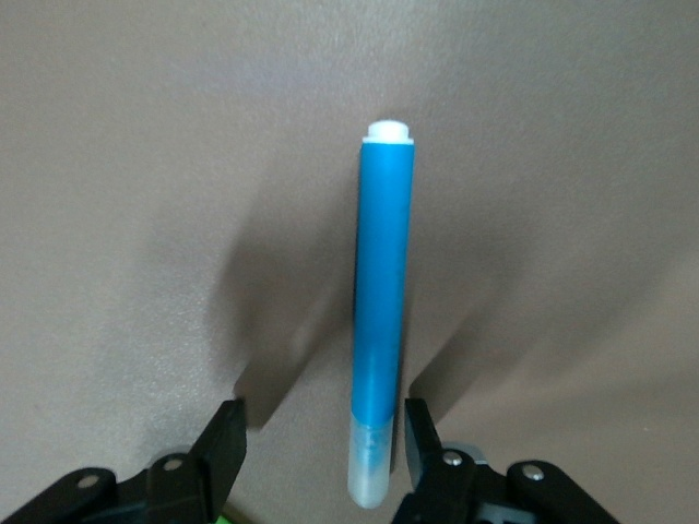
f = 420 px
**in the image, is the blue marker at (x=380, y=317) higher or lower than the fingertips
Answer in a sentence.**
The blue marker at (x=380, y=317) is higher in the image.

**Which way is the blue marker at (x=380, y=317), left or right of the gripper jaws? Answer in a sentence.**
With the gripper as reference, the blue marker at (x=380, y=317) sits to the right.

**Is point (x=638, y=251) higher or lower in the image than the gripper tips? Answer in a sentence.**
Point (x=638, y=251) is higher in the image.

